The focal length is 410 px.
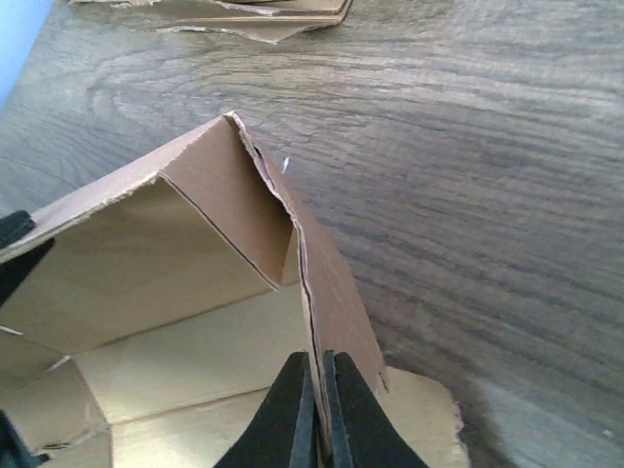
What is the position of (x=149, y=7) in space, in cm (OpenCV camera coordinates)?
(-11.8, -16.5, 29.4)

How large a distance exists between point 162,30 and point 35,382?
313 mm

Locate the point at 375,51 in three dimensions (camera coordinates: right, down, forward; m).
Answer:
(0.039, -0.111, 0.247)

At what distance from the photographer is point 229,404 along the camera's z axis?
8.50 inches

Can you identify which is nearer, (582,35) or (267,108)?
(582,35)

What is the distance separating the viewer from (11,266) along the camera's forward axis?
0.12 meters

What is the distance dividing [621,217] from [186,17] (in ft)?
0.92

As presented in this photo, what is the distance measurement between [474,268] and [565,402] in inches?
2.43

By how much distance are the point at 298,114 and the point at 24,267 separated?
0.18 meters

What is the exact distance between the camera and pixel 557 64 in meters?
0.19

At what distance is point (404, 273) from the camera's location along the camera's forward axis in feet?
0.67

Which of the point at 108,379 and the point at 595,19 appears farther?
the point at 108,379

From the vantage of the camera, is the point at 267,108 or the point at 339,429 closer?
the point at 339,429

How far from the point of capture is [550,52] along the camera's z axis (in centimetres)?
19.3

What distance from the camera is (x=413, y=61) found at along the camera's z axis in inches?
9.10

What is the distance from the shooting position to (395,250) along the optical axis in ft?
0.68

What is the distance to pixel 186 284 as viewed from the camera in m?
0.21

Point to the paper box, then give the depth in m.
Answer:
(189,260), 0.190 m
